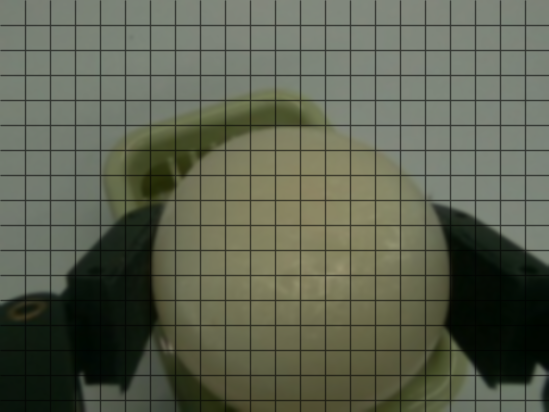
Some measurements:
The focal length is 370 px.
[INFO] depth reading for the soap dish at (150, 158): 13 cm.
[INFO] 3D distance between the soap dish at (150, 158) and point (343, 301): 9 cm.
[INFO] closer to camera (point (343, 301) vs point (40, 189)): Point (343, 301).
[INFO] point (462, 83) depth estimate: 21 cm.
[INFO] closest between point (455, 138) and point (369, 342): Point (369, 342).
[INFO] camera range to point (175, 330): 7 cm.
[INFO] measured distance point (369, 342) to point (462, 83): 19 cm.
